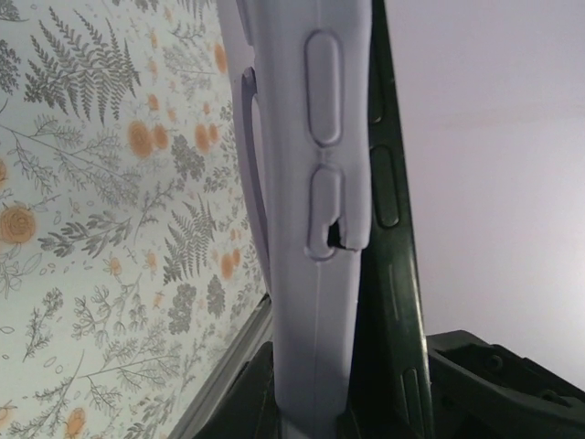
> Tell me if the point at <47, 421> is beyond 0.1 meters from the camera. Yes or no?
Yes
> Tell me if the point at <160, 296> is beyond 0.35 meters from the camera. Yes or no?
Yes
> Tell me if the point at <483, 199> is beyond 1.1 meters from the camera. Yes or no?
No
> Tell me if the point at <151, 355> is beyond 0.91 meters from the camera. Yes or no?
No
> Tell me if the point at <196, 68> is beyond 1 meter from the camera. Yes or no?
No
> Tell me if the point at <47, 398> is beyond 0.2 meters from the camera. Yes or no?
Yes
